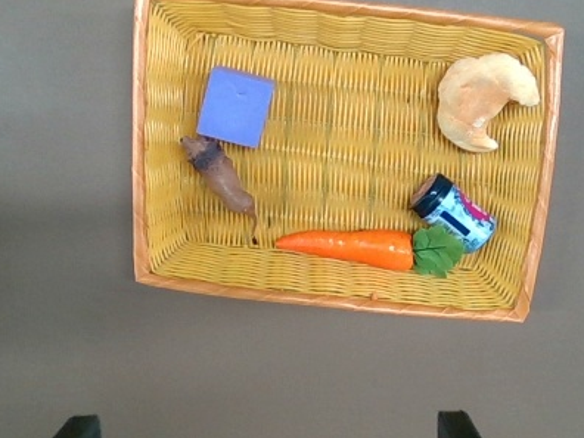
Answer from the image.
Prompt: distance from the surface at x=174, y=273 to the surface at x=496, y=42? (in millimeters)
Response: About 378 millimetres.

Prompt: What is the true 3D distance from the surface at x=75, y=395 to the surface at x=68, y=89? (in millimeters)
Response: About 344 millimetres.

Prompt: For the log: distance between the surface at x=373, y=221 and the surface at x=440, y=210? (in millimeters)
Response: About 79 millimetres.

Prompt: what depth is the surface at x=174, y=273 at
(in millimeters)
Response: About 569 millimetres.

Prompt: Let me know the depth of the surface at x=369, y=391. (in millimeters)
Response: About 643 millimetres.

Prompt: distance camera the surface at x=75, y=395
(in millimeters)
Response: About 660 millimetres.

